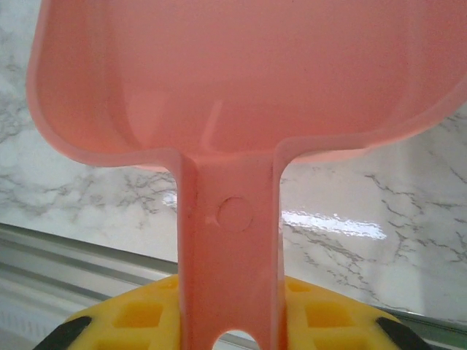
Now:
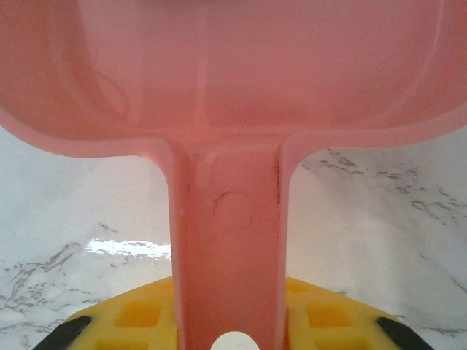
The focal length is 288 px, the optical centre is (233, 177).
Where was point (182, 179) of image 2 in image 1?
moved
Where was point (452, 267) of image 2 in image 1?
[452, 161]
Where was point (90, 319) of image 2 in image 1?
on the gripper
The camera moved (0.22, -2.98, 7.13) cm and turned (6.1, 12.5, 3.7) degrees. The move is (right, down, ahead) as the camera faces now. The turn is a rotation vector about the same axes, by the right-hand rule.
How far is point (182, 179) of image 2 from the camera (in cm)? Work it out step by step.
In image 1: it moved, so can't triangulate
Depth by eye ≈ 6.3 cm
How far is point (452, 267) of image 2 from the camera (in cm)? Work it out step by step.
In image 1: (452, 161)
Lens distortion: small
Without the rotation = (452, 161) rotated by (-6.1, -12.5, -3.7) degrees = (365, 181)
Parallax in x = 365 − 452 = -87 px
Pixels from centre = 365 − 233 = 132 px
Depth = (focal length × move right − pixels from centre × move ahead) / parallax = (288 × 0.22 − 132 × 7.13) / (-87) = (63.36 − 941.16) / (-87) = -877.8 / (-87) = 10.1 cm
